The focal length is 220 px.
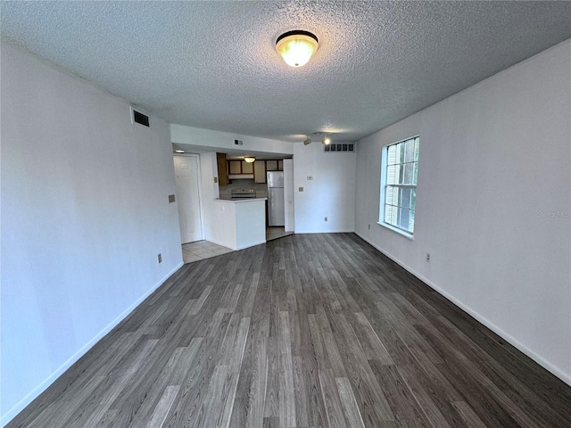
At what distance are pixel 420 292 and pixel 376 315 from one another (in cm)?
82

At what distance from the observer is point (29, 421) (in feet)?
4.32

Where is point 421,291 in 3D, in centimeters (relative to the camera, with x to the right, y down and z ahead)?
(167, 94, 275)

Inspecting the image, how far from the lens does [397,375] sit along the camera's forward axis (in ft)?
5.19

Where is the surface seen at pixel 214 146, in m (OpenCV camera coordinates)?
(-1.28, -1.22, 4.06)

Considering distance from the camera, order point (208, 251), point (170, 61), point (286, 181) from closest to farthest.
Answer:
point (170, 61) < point (208, 251) < point (286, 181)

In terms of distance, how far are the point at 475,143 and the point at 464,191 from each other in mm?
475

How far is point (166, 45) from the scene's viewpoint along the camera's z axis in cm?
146

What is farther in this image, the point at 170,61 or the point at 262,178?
the point at 262,178

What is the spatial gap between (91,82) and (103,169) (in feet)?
2.47

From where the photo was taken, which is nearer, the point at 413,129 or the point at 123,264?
the point at 123,264

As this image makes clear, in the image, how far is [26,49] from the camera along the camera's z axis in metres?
1.45

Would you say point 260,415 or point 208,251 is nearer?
point 260,415

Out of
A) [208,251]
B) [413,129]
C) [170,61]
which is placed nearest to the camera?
[170,61]

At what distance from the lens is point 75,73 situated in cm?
180

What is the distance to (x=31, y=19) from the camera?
1190mm

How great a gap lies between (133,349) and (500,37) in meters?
3.50

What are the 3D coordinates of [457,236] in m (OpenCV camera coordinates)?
(1.86, 0.25, 2.43)

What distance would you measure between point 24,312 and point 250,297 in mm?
1809

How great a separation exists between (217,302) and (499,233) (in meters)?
2.86

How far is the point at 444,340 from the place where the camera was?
1.92m

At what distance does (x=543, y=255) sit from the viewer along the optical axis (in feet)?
5.32

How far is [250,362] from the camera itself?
67.9 inches
